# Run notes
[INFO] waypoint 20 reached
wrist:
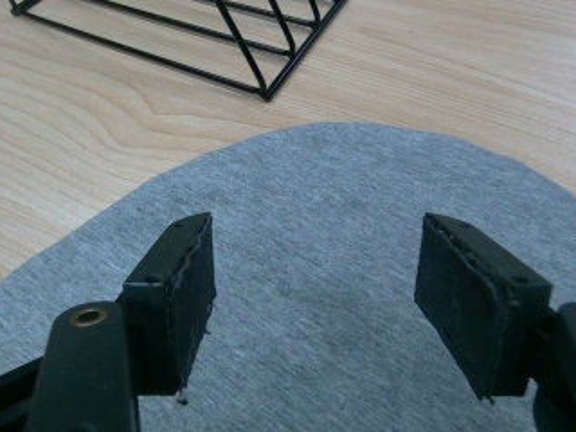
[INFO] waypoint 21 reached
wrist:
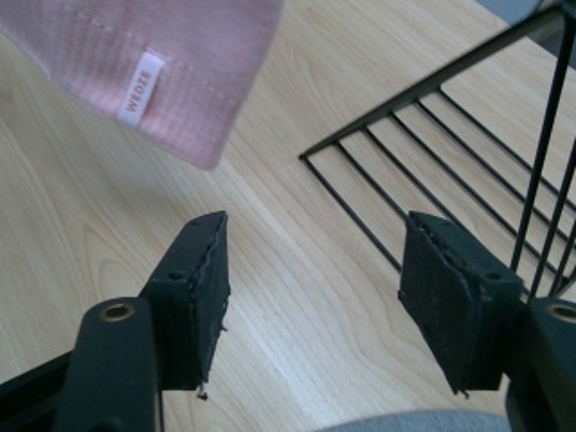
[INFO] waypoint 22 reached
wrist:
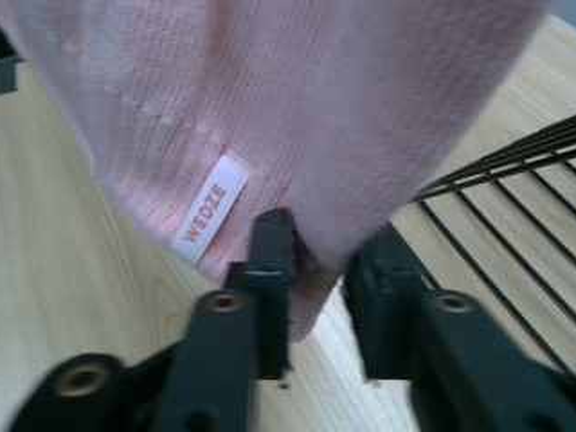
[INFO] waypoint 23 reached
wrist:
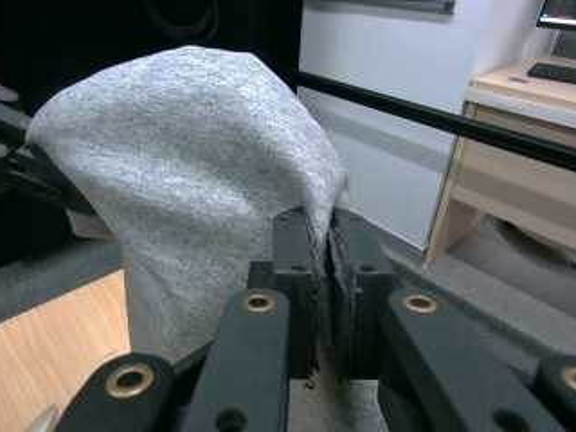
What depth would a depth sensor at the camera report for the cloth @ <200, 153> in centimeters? 12.6 centimeters
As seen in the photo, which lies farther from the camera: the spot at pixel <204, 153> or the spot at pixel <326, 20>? the spot at pixel <326, 20>
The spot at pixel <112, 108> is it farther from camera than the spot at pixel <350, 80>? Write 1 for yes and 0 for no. 0
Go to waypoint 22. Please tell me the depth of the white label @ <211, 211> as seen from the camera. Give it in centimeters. 12.5 centimeters
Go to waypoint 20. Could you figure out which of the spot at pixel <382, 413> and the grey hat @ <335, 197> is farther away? the grey hat @ <335, 197>
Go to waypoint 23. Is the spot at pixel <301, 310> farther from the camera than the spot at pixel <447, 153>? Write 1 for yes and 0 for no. 0
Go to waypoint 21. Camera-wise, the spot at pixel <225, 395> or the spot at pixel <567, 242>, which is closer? the spot at pixel <225, 395>
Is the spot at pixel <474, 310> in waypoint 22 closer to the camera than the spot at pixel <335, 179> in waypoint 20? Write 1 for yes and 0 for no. 1
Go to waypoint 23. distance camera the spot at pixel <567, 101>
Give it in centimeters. 104.5 centimeters
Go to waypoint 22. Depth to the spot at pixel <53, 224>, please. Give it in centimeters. 28.4 centimeters
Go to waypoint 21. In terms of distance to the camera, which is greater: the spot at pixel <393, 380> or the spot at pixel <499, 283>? the spot at pixel <393, 380>
